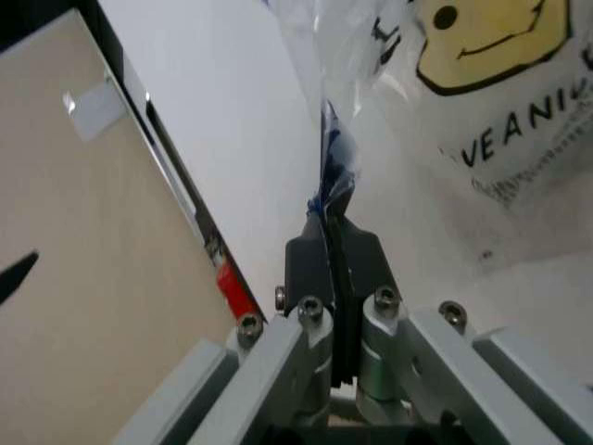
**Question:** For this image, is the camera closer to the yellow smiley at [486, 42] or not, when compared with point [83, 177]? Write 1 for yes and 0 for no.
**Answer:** 1

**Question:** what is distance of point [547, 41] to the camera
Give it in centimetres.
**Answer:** about 22.8 cm

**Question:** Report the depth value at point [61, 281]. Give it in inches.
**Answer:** about 66.6 in

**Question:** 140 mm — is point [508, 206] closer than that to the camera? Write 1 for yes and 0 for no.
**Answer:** 0

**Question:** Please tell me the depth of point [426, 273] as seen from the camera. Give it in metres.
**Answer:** about 0.420 m

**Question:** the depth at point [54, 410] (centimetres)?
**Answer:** about 162.0 cm

